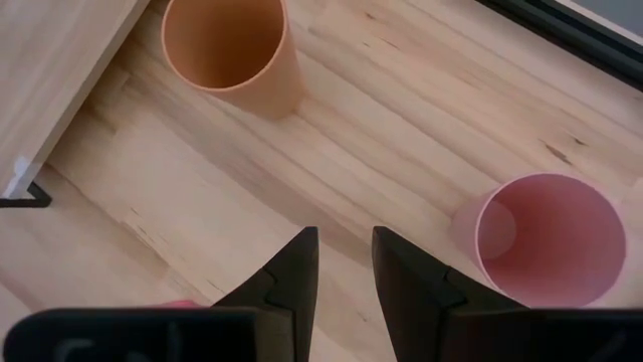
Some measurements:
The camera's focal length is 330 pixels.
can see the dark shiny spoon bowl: No.
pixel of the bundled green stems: No bundled green stems in view.
estimated depth of the spot at pixel (392, 103): 31.5 cm.
range to the spot at pixel (143, 124): 35.2 cm.
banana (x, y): Not found.
pink cup pixel: (548, 241)
